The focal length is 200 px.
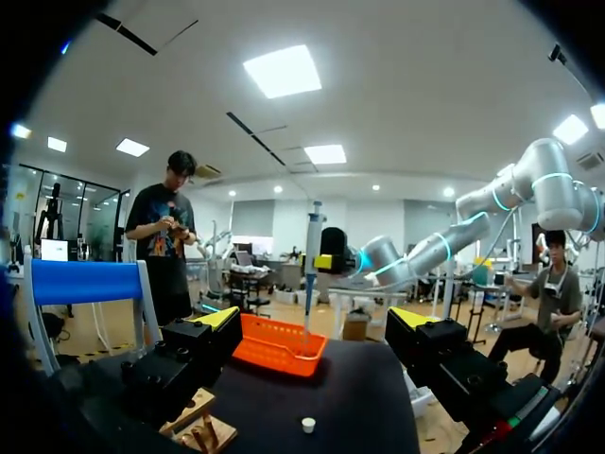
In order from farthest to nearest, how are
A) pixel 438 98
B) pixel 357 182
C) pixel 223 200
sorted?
pixel 223 200
pixel 357 182
pixel 438 98

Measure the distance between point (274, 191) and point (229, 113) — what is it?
3149mm

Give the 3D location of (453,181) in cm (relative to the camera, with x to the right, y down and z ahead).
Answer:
(287.0, -113.5, 323.9)

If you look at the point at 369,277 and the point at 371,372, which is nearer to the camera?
the point at 371,372

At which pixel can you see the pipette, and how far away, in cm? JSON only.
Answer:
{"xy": [313, 256], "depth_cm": 38.0}

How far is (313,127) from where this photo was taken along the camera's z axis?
92.30 inches

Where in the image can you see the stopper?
(307, 424)

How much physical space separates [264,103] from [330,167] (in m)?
2.059

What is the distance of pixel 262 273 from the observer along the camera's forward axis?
2.371 metres

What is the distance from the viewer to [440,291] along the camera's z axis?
3.671 m

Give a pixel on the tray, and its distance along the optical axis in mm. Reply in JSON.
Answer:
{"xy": [273, 347], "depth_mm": 421}

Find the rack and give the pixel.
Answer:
(201, 432)

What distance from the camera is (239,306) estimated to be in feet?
8.316

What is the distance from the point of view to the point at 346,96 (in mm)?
1702

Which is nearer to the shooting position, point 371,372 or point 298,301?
point 371,372

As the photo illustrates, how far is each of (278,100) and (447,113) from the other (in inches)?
76.09

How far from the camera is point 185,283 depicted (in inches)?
47.09

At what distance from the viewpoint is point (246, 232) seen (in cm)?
604.8

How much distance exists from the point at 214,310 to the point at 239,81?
2.766 m

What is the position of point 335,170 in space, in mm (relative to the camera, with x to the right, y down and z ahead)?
(454, -1305, 3802)

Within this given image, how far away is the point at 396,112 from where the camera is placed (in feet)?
5.989
